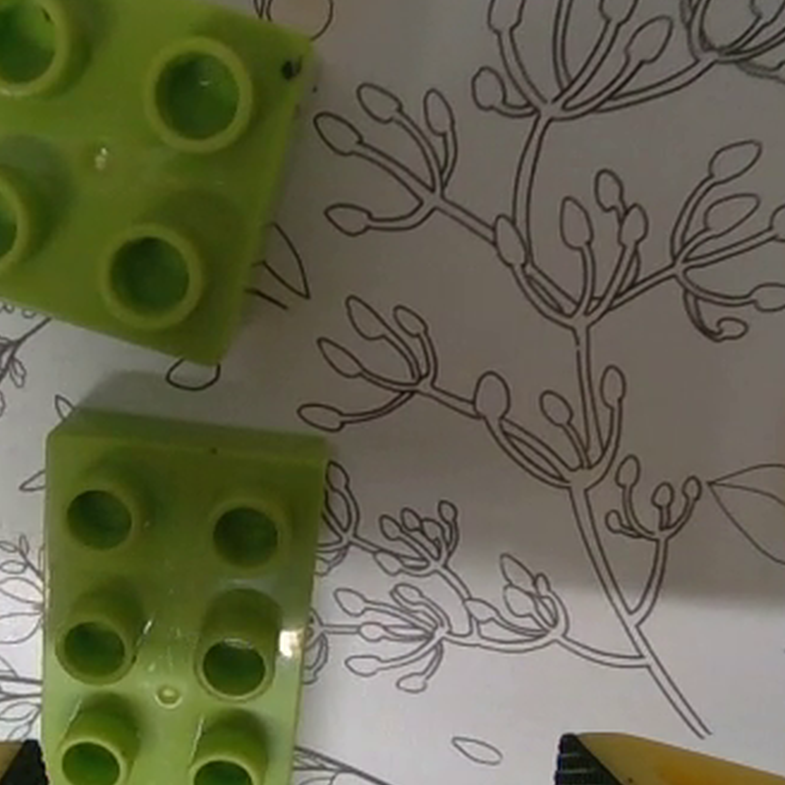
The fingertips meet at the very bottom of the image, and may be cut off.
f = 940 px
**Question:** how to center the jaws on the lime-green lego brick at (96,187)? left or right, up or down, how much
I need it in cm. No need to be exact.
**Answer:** left: 2 cm, up: 6 cm

